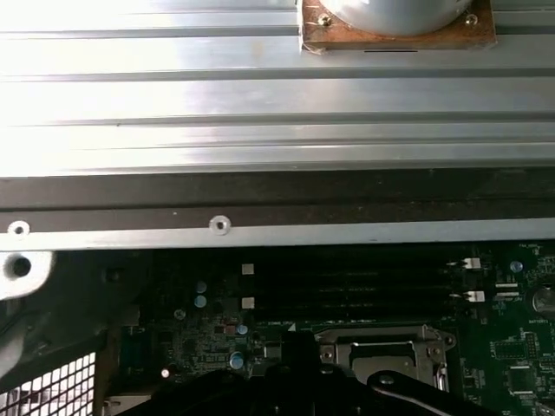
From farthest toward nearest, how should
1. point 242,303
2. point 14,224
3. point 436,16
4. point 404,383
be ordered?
point 436,16
point 242,303
point 404,383
point 14,224

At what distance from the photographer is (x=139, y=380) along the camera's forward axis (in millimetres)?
210

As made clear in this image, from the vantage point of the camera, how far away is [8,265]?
0.085 meters

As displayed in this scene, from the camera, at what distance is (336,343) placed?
8.59 inches

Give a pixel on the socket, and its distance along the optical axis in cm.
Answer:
(382,350), 21.6 cm

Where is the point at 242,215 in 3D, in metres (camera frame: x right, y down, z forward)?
(-0.009, 0.001, 0.085)

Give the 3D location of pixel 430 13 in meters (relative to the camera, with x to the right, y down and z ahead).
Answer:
(0.119, -0.155, 0.264)

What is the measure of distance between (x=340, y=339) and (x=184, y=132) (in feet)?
0.626

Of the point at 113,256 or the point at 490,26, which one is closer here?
the point at 113,256

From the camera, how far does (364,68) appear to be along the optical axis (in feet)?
0.912

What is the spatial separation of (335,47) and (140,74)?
6.29 inches

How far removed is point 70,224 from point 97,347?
0.132 meters

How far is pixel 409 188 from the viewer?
0.086 m

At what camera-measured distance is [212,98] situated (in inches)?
10.77

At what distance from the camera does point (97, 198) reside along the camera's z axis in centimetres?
8.4

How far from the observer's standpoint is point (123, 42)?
0.281 metres

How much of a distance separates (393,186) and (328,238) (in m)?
0.021
